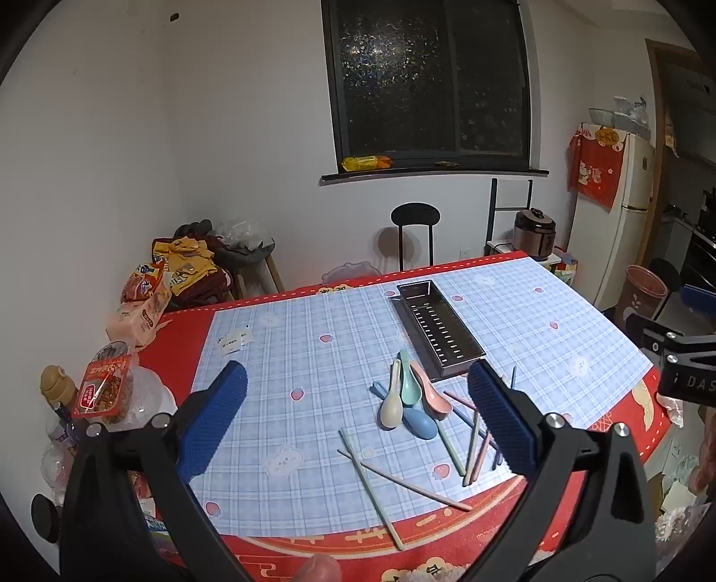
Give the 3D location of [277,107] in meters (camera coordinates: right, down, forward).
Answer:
(-0.394, -0.884, 1.101)

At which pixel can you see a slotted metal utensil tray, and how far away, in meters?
[436, 330], 0.607 meters

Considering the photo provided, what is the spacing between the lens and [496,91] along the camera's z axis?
1.32m

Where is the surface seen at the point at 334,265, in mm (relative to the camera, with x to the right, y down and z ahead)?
(-134, -130, 1593)

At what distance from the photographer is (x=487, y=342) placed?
0.56 m

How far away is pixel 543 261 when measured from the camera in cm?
143.3

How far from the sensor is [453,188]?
150.3 cm

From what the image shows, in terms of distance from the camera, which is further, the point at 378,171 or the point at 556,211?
the point at 556,211

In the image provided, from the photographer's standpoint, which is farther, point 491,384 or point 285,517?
point 285,517

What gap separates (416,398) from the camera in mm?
446

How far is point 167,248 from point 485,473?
48.64 inches

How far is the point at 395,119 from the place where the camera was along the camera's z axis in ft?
4.39

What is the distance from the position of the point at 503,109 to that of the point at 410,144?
31.24 inches

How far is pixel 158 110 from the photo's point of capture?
865 millimetres

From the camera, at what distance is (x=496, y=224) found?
168.6cm

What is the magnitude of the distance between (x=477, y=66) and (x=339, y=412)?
6.468 ft

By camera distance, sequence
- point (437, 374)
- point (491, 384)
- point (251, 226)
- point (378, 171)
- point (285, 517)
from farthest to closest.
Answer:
point (378, 171)
point (251, 226)
point (437, 374)
point (285, 517)
point (491, 384)

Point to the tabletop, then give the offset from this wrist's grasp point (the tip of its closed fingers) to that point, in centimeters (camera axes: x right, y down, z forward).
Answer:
(560, 314), offset (54.4, 3.6, 46.6)

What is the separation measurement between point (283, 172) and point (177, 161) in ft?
1.92
